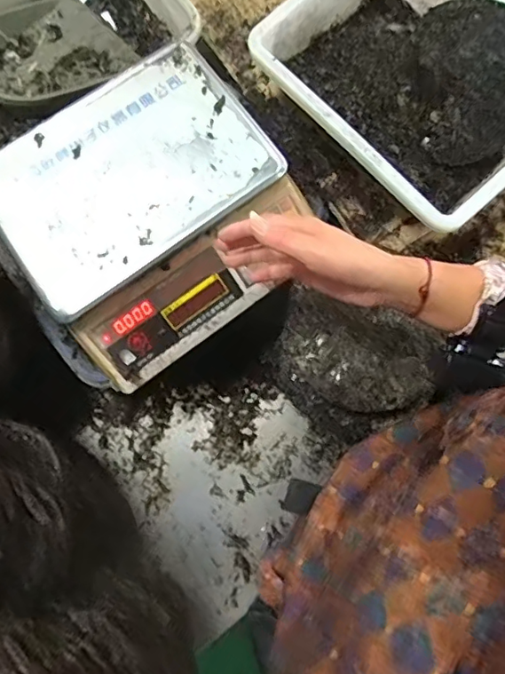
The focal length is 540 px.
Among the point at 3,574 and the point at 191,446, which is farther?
the point at 191,446

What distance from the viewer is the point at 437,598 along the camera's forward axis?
29.2cm

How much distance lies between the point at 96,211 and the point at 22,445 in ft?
0.970

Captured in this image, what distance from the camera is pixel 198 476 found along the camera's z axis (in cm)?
85.8

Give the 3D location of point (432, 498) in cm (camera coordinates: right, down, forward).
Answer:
(10.9, 9.5, 33.9)

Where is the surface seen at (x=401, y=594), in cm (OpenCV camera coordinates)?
(8.0, 13.5, 30.8)

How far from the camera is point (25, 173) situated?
2.033ft

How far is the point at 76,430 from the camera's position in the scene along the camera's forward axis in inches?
33.93

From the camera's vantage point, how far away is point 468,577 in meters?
0.287

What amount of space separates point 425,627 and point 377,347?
1.326 feet

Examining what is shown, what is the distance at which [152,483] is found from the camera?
2.812 feet

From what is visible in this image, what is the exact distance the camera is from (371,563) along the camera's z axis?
33.9cm

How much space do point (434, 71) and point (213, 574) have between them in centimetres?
77.1

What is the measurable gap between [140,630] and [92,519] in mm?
153

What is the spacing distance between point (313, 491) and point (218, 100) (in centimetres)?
45.6

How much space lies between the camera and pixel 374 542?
35.1 centimetres

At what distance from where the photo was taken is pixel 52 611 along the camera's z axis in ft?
1.899

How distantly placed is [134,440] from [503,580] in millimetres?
671

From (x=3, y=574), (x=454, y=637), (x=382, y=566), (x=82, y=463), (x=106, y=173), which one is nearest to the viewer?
(x=454, y=637)

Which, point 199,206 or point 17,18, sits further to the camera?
point 17,18

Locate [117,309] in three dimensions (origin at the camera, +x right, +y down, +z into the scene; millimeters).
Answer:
(-161, -36, 641)

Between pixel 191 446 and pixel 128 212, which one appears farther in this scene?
pixel 191 446

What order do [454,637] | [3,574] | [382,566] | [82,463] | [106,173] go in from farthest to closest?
[82,463] > [106,173] > [3,574] > [382,566] > [454,637]
